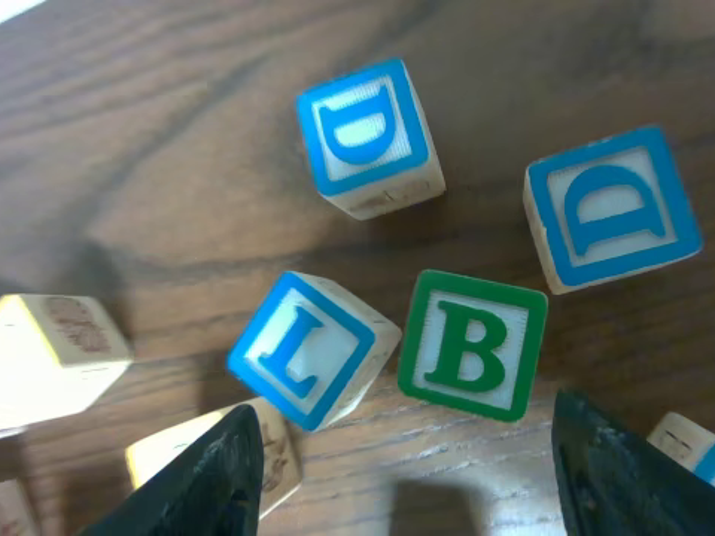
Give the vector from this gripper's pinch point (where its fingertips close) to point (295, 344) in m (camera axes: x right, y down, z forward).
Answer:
(-0.022, -0.015, 0.027)

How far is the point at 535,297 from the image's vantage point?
0.345 feet

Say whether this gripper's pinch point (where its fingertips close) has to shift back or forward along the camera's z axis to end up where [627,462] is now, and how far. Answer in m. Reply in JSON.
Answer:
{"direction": "back", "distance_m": 0.031}

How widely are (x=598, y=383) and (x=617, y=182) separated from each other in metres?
0.056

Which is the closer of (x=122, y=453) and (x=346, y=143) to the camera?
(x=346, y=143)

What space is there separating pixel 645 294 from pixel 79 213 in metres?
0.194

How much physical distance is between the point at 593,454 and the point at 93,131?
0.649ft

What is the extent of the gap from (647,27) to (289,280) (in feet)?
0.406

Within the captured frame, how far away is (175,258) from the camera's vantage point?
0.564 ft

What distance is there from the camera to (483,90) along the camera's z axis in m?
0.145

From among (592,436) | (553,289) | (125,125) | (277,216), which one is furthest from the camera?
(125,125)

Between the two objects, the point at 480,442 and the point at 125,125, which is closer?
the point at 480,442

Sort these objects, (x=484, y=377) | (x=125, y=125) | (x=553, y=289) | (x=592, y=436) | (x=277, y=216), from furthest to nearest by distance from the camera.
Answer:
(x=125, y=125), (x=277, y=216), (x=553, y=289), (x=484, y=377), (x=592, y=436)

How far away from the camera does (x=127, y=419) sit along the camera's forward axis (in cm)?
17.0

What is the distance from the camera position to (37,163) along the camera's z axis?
0.647 ft

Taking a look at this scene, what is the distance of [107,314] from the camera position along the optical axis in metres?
0.178

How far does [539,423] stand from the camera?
0.424 ft

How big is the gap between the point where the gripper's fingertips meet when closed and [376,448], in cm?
5.1

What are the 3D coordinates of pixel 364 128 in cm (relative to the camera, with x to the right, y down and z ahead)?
(0.2, -3.5, 12.3)

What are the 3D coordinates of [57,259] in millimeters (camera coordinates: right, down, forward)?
(-112, -3, 188)

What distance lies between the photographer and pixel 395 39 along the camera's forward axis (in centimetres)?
15.6

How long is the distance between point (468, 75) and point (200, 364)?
12.7 cm

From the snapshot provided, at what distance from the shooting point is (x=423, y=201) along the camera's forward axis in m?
0.147

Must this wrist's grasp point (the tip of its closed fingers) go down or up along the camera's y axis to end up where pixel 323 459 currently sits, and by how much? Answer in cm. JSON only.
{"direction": "down", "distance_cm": 2.3}

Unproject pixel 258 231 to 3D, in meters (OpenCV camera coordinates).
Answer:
(-0.032, -0.012, 0.163)

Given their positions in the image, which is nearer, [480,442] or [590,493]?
[590,493]

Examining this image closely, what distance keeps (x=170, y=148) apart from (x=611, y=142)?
0.145m
